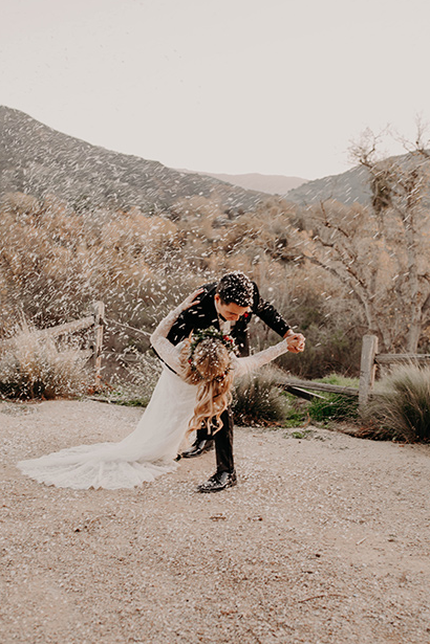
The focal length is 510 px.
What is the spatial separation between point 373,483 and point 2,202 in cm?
1725

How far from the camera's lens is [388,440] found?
639 centimetres

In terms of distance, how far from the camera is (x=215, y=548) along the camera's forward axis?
316cm

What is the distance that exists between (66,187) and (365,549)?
2252cm

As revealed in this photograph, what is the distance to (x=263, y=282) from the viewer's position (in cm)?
1503

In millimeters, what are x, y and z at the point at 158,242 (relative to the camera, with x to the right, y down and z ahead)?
(-1888, -2694, 17330)

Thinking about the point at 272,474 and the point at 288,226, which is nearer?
the point at 272,474

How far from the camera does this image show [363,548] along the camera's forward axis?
3.23 meters

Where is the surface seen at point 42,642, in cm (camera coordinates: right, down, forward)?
(-73, 135, 222)

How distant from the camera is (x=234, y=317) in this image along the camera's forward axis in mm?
4154

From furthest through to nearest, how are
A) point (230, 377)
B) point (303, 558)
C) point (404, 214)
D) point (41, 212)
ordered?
1. point (41, 212)
2. point (404, 214)
3. point (230, 377)
4. point (303, 558)

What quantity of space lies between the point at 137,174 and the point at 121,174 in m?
0.91

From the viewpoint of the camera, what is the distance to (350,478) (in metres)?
4.79

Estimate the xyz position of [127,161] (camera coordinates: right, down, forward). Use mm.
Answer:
(-5092, -9354, 29878)

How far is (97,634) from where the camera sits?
229 centimetres

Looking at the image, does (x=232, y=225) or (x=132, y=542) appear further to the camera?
(x=232, y=225)

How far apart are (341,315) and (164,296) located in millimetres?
5190

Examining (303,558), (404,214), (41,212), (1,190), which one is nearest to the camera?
(303,558)

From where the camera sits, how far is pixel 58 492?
4.02m

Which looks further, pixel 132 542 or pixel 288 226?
pixel 288 226

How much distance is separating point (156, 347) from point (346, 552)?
6.92 ft

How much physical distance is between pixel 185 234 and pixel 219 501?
15.3 m

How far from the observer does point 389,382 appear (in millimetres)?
7066
